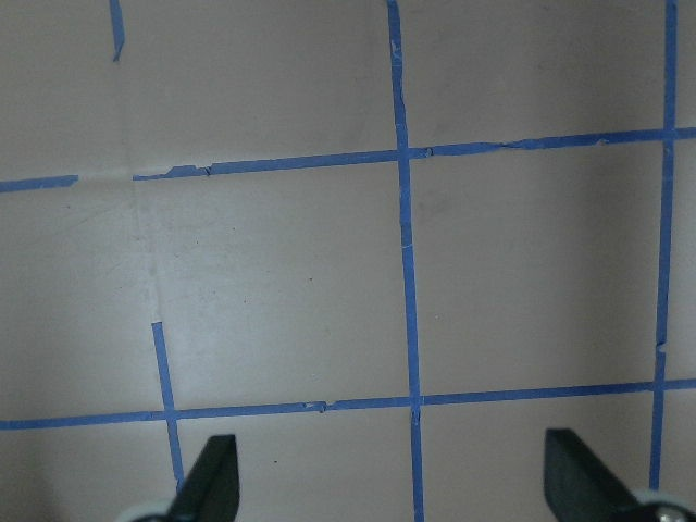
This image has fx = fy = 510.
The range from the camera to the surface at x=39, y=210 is 48 centimeters.
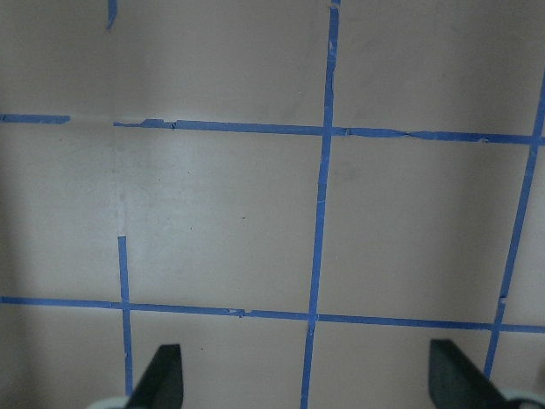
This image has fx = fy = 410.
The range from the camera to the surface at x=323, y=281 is 52 centimeters.
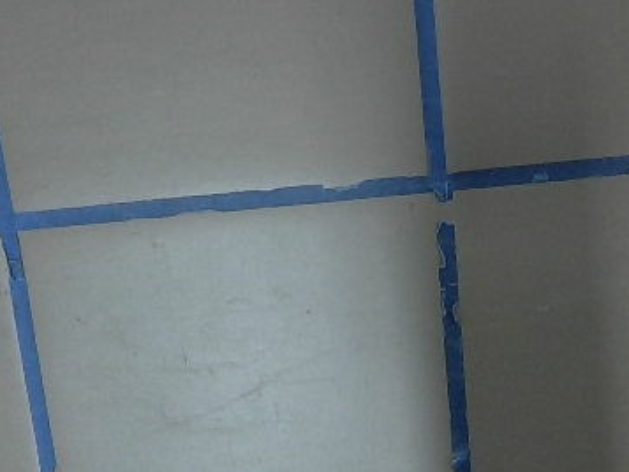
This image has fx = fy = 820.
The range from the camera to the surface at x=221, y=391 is 47 centimeters.
